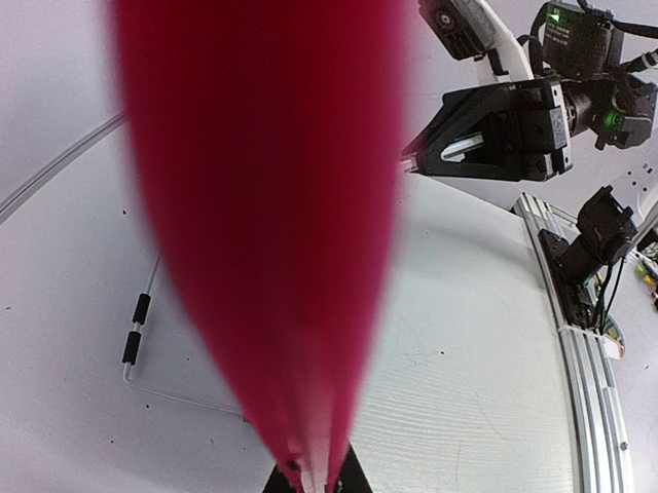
which is nearer, pixel (484,422) or pixel (489,214)
pixel (484,422)
What distance is pixel (200,413) from the camera at? (Unit: m) Digits only.
0.228
Which is the closer of the two, pixel (550,363) or pixel (563,296)?
pixel (550,363)
Depth check: is pixel (499,123) in front of pixel (81,129) from the camera's point of view?
Yep
what's the real distance pixel (563,296) to pixel (489,214)
(Unit: m) Digits only.
0.167
dist pixel (550,363) to pixel (484,422)? (Unit: m) Digits only.
0.134
